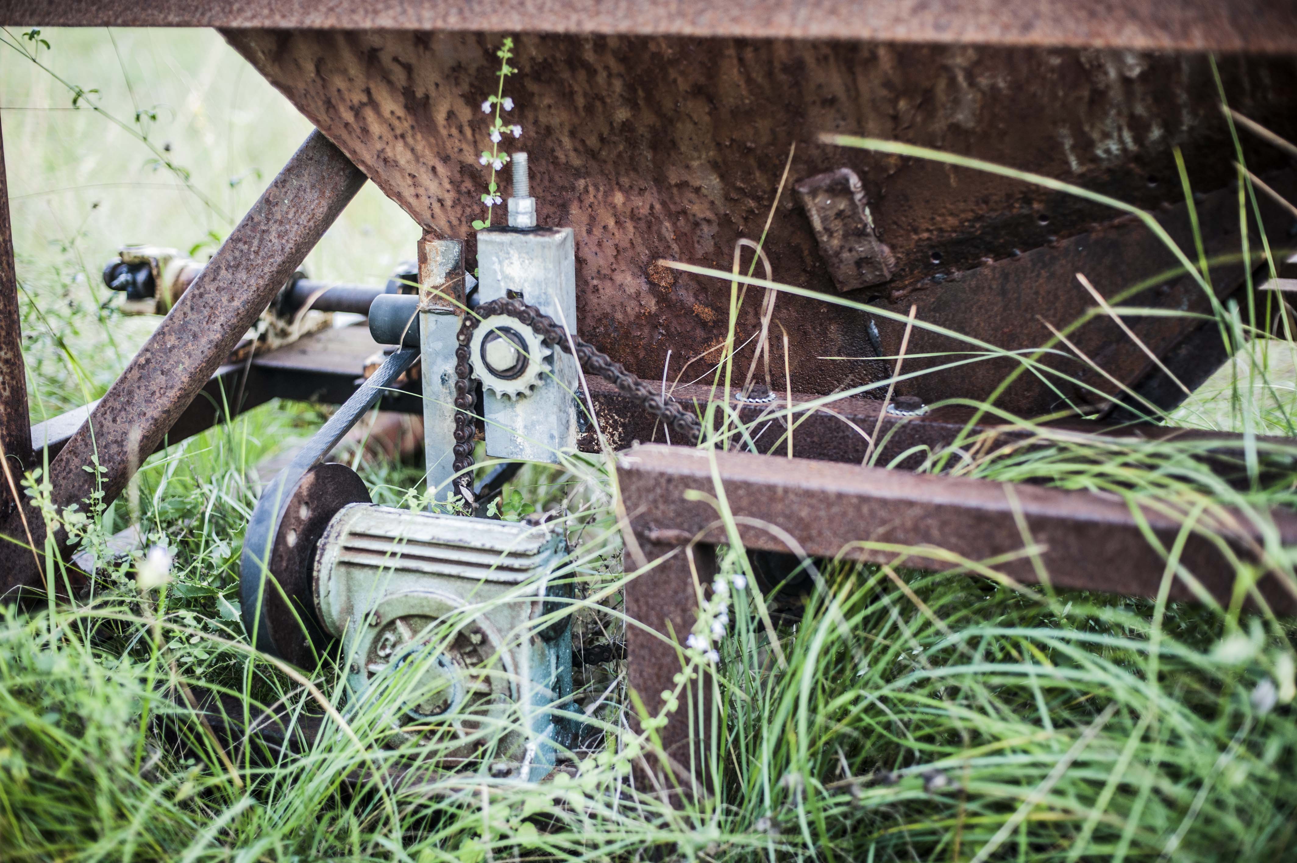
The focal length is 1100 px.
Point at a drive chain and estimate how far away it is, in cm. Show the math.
Location: (563, 343)
Opposite edges: (457, 371), (695, 415)
Span in the image = sqrt((695 - 457)^2 + (415 - 371)^2) = 242 px
Real span: about 21.7 cm
Distance from the camera = focal length * real span / span in the image = 1100 * 21.7 / 242 = 98.6 cm
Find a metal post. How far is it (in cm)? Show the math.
Location: (440, 352)
Opposite edges: (440, 240), (440, 500)
Span in the image = 500 - 240 = 260 px
Real span: about 25.6 cm
Distance from the camera = focal length * real span / span in the image = 1100 * 25.6 / 260 = 108.3 cm
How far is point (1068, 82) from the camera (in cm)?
81.6
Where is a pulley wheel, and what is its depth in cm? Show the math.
Location: (291, 561)
Opposite edges: (270, 651), (317, 465)
Span in the image = sqrt((317 - 270)^2 + (651 - 465)^2) = 192 px
Real span: about 17.1 cm
Distance from the camera = focal length * real span / span in the image = 1100 * 17.1 / 192 = 98.0 cm
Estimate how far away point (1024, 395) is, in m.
0.980
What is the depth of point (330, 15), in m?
0.872
